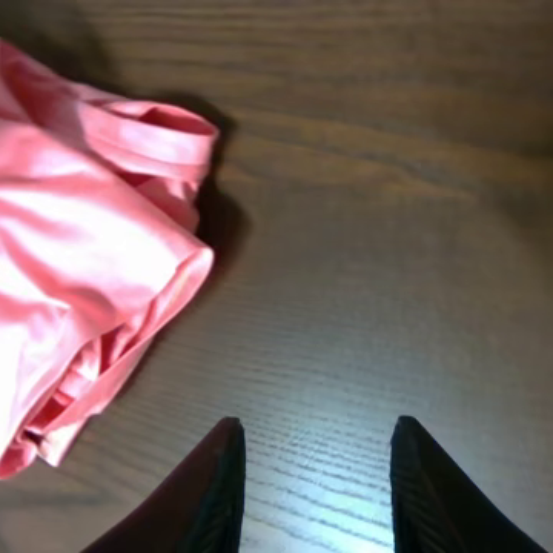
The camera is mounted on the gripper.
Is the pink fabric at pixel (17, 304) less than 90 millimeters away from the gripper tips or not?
no
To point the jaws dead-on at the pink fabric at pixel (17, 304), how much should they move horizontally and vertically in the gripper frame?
left 151 millimeters, then down 45 millimeters
